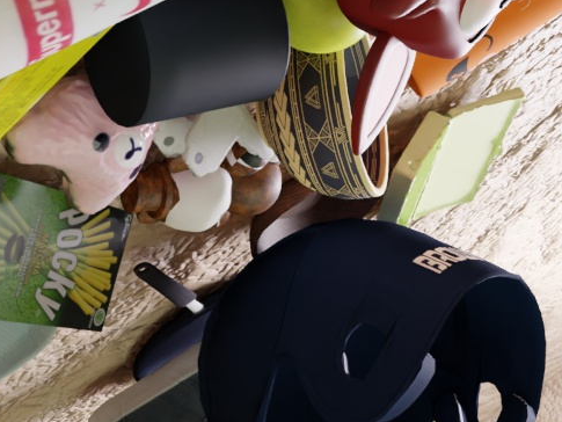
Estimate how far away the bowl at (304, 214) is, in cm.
83.1
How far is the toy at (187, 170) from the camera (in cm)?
67.8
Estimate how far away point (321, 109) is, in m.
0.59
